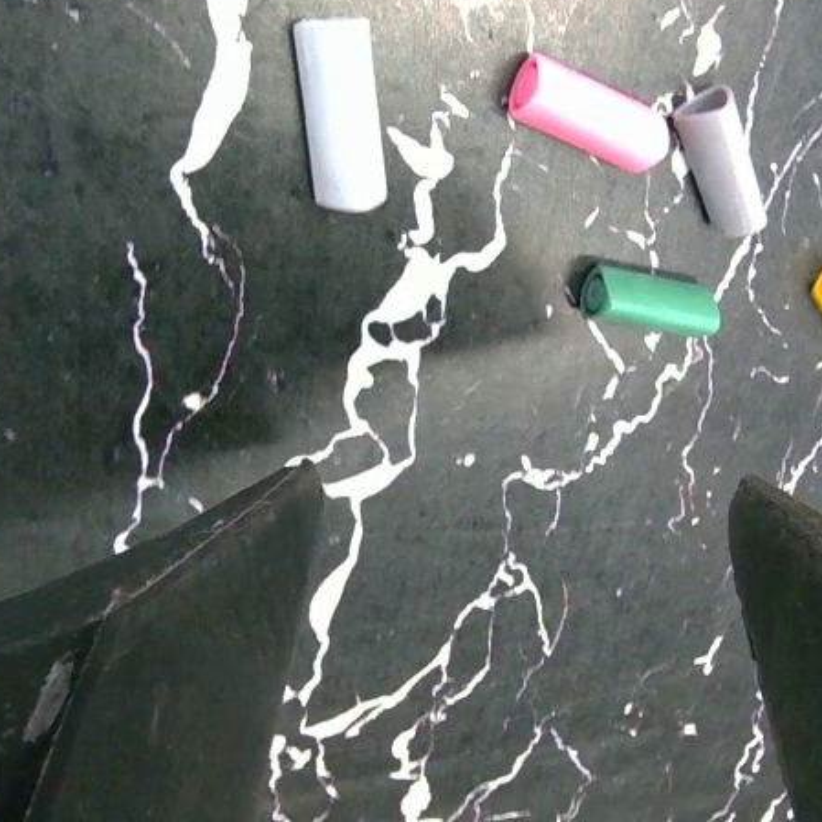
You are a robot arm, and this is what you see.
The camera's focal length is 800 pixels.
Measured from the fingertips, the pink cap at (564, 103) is three inches away.
